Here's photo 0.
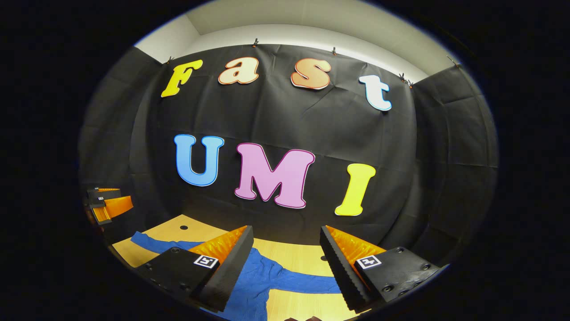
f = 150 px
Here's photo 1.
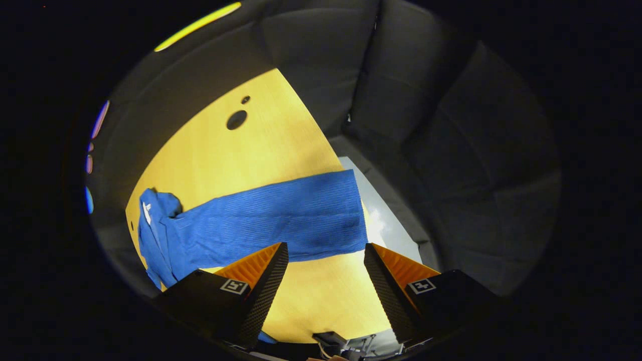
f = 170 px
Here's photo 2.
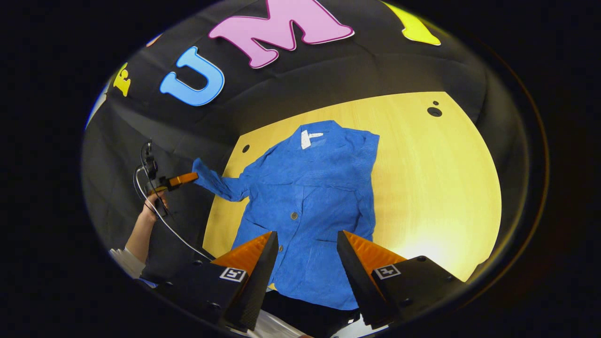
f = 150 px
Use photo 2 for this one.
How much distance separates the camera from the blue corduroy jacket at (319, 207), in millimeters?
372 mm.

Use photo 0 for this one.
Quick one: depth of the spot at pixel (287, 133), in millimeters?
603 mm.

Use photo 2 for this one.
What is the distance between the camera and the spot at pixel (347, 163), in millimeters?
380 mm.

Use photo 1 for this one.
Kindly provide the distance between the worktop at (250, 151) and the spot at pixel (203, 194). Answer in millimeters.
158 mm.

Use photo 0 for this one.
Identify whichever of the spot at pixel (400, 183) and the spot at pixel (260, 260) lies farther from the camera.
The spot at pixel (400, 183).

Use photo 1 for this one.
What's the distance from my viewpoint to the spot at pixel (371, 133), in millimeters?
792 mm.

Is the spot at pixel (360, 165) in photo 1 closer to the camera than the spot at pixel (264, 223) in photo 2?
No.

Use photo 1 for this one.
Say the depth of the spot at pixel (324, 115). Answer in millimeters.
735 mm.

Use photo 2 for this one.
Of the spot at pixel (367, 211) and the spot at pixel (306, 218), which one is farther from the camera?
The spot at pixel (306, 218).

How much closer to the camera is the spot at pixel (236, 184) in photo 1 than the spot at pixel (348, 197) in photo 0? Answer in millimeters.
365 mm.

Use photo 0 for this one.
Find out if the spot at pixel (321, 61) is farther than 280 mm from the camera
Yes.

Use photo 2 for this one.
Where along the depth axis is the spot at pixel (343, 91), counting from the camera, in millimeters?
473 mm.

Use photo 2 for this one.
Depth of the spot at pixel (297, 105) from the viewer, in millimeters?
588 mm.

